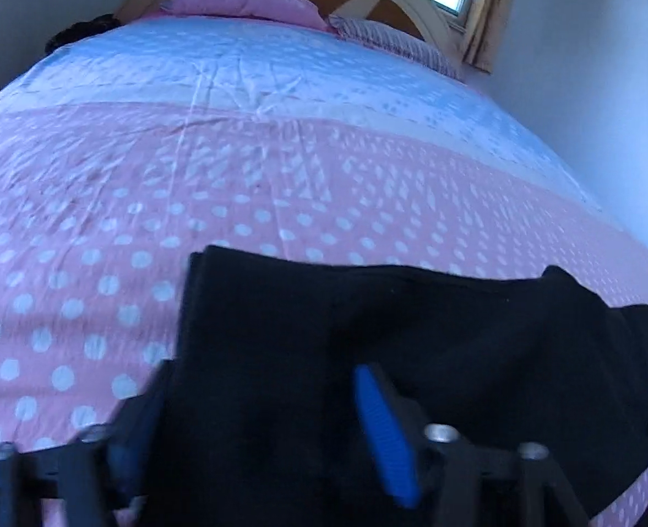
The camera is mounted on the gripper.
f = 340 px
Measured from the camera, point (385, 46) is 126.8 centimetres away.
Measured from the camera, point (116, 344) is 10.5 centimetres away.
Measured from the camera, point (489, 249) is 24.5 centimetres away.
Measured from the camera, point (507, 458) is 6.4 centimetres away.
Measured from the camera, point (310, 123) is 30.6 centimetres away.
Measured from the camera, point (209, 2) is 92.7 centimetres away.
